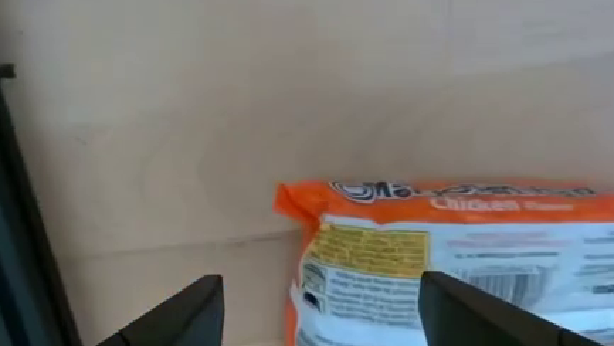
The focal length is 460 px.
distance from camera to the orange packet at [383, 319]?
130 millimetres

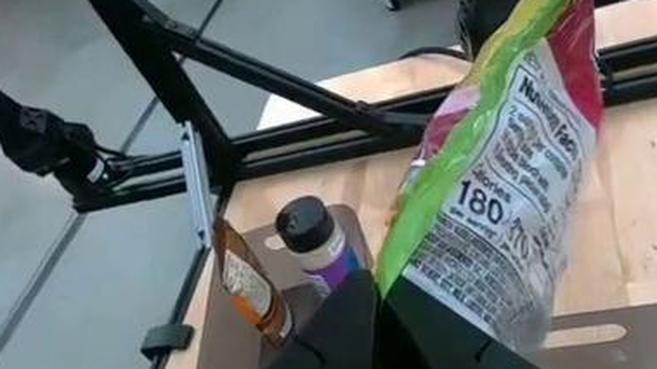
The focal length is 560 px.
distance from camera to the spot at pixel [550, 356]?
383 millimetres

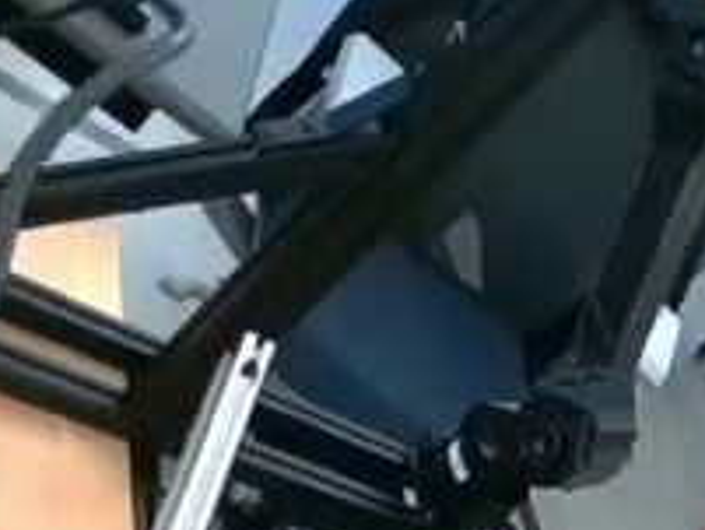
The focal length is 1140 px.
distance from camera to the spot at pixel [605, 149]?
1753 millimetres

